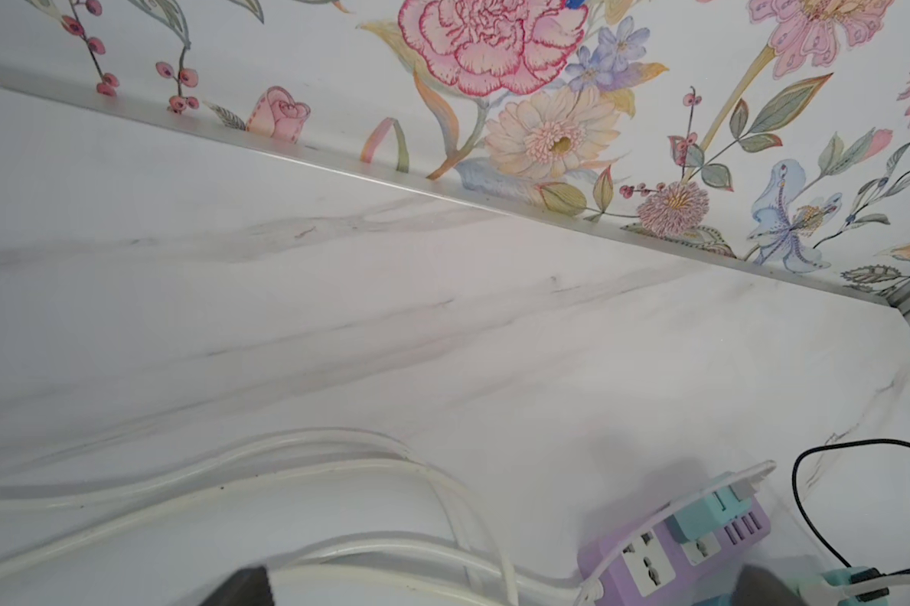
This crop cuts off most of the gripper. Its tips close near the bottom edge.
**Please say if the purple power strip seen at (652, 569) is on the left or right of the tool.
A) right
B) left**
A

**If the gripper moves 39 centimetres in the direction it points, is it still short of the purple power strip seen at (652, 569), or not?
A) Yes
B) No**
B

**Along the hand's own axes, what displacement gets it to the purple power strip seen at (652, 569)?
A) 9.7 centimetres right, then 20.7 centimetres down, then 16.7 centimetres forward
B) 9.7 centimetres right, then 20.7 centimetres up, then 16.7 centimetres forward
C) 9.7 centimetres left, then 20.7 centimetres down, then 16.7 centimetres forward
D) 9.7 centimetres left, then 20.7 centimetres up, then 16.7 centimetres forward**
A

